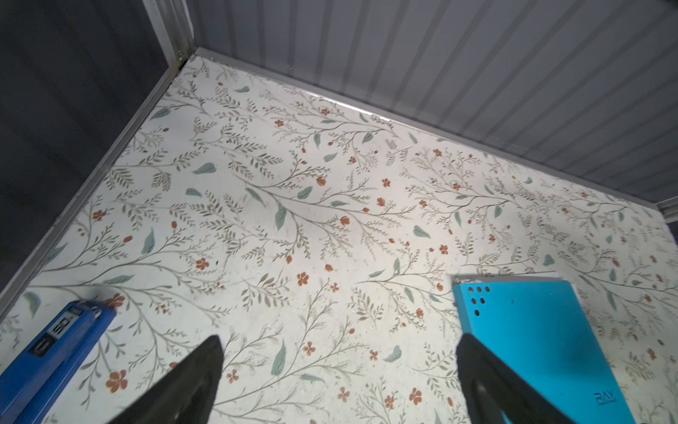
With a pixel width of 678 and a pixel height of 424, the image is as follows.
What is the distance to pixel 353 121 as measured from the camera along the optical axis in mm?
464

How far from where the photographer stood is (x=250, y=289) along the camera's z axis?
0.991 feet

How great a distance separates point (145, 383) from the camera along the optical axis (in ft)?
0.80

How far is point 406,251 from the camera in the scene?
376mm

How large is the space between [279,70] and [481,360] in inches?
21.70

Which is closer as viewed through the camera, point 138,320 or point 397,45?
point 138,320

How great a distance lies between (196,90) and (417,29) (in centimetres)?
38.3

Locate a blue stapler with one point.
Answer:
[52,348]

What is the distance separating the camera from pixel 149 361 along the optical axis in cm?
25.2

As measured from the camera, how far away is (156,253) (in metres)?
0.29

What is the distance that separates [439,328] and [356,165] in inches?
10.64

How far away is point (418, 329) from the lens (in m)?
0.33

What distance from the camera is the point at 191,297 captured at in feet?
0.93

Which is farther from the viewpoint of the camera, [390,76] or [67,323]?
[390,76]

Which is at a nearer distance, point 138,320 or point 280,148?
point 138,320

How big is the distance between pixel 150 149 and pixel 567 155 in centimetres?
82.5

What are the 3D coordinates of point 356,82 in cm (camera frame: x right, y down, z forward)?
(3.4, -24.9, 48.9)

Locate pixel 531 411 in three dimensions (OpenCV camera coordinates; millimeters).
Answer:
(49, 48, 60)
